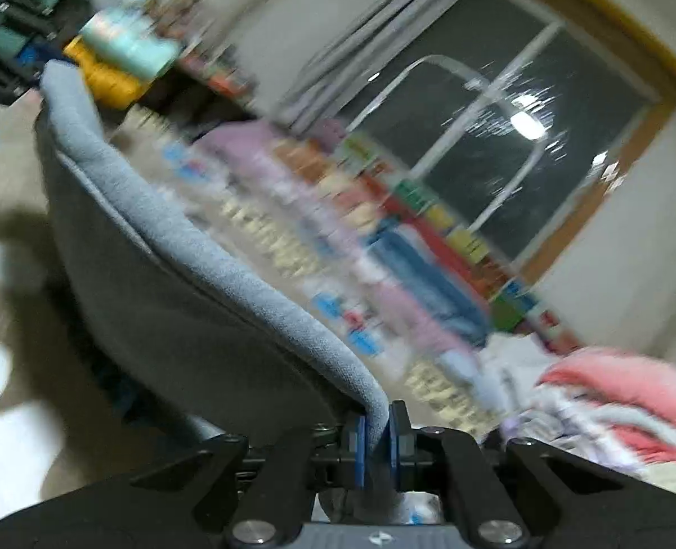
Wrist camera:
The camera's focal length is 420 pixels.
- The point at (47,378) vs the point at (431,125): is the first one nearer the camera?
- yes
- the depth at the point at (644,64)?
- approximately 1.57 meters
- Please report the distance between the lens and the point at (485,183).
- approximately 1.84 meters
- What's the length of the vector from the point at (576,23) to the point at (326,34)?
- approximately 1.36 meters
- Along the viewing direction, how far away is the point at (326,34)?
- approximately 2.00 meters
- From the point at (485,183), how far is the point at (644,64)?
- approximately 1.18 meters
